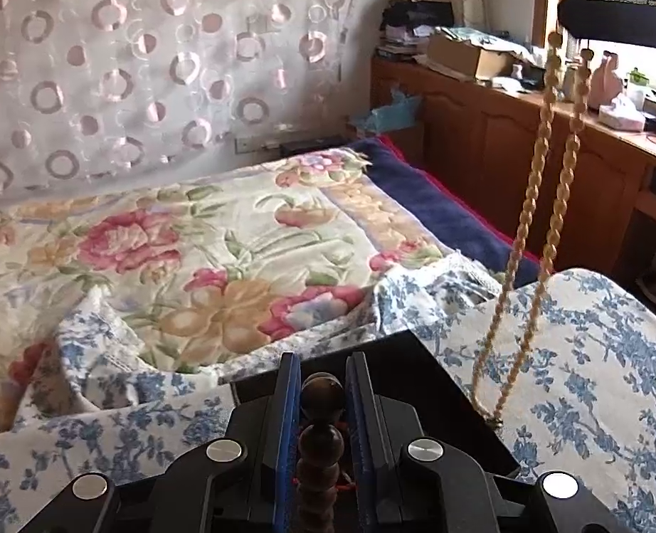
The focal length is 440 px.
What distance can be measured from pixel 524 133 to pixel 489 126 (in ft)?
0.578

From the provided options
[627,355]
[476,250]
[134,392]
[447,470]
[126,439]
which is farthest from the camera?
[476,250]

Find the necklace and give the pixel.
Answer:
(526, 220)

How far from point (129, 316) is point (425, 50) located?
5.781 ft

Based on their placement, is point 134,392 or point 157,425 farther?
point 134,392

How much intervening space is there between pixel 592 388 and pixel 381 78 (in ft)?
6.885

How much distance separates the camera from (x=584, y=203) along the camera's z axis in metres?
1.289

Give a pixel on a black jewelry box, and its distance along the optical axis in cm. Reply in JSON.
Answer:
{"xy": [439, 378], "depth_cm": 27.0}

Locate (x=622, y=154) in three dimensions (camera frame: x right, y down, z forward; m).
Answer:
(0.910, -0.341, 1.097)

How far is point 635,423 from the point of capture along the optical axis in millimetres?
278

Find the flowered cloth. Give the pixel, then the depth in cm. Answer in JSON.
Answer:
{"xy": [645, 414], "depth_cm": 28.4}

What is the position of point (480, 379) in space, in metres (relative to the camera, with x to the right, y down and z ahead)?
(0.123, 0.091, 0.329)

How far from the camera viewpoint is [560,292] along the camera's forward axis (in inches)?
16.60

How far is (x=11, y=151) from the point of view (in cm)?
153.8

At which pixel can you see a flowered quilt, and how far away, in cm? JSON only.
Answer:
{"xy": [197, 257], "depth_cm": 97.4}

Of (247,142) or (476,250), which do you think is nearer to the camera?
(476,250)

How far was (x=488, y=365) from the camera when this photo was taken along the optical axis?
34.1cm

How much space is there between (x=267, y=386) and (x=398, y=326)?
1.493 ft

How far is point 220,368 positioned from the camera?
0.681m

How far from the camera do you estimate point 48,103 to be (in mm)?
1525

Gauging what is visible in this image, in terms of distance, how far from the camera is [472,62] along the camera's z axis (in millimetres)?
1575
